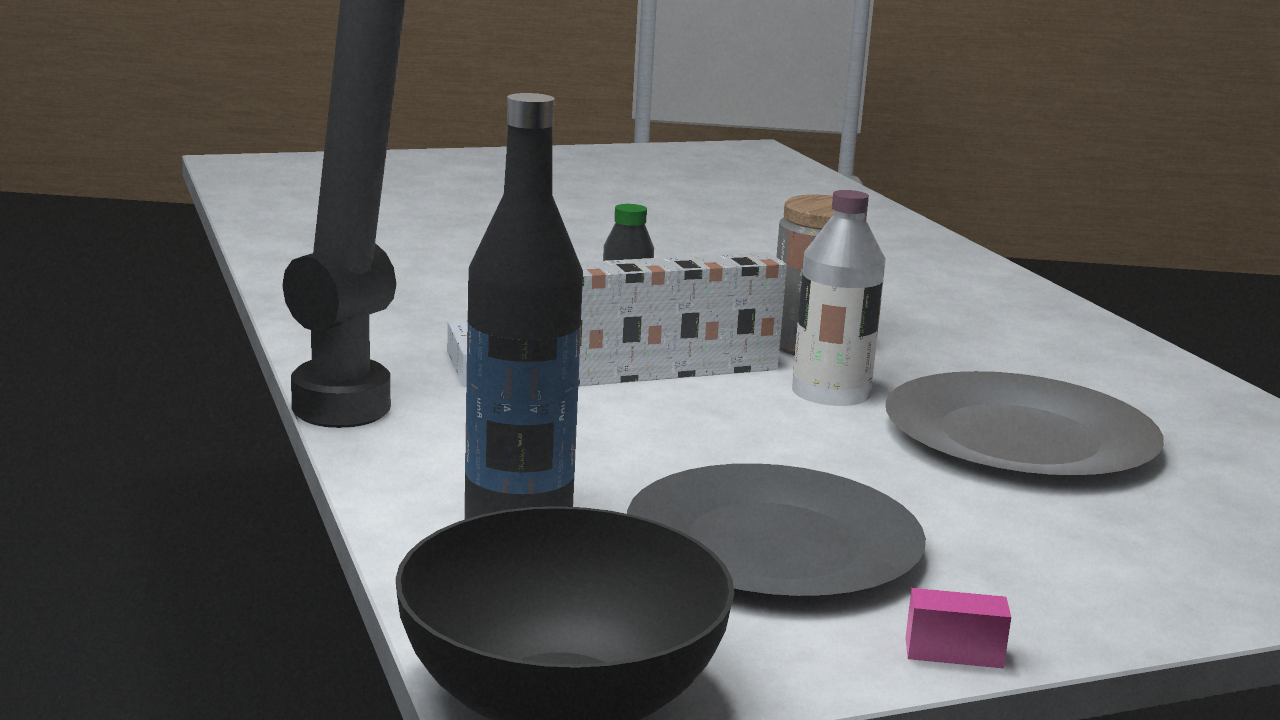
* **nearer item, the plate seen at <1024, 423> vs the bottle seen at <523, 333>:** bottle
* **measured depth of the box seen at <680, 317> (metres):** 1.39
* **Euclidean distance the point at <1044, 365> to the box seen at <680, 317> (metres):** 0.36
